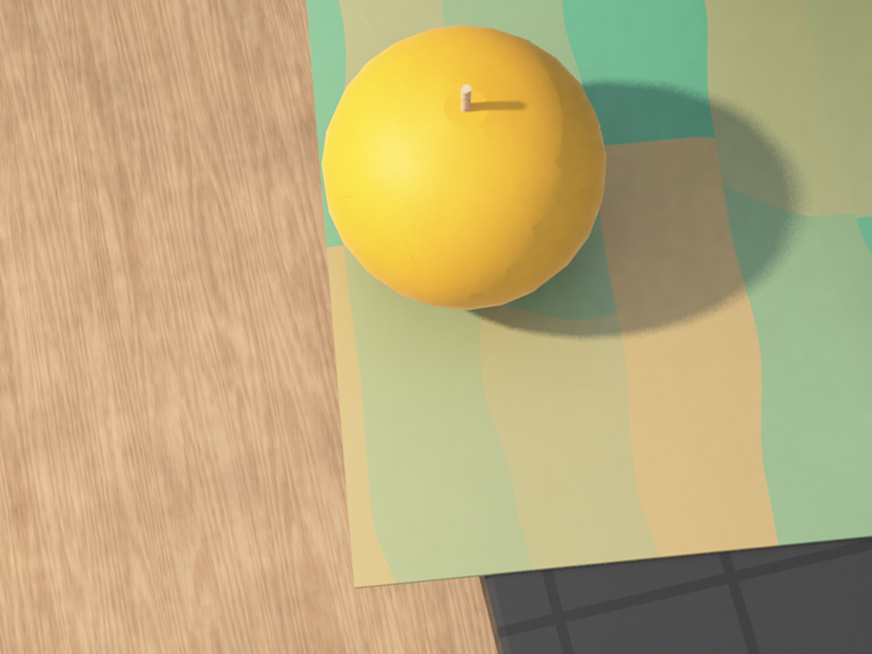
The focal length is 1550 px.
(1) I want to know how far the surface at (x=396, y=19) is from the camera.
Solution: About 48.1 cm.
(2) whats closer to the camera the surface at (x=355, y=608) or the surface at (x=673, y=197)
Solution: The surface at (x=673, y=197).
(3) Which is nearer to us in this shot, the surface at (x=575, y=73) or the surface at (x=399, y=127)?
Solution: The surface at (x=399, y=127).
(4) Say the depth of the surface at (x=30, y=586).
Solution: About 132.7 cm.
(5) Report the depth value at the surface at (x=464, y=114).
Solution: About 39.1 cm.
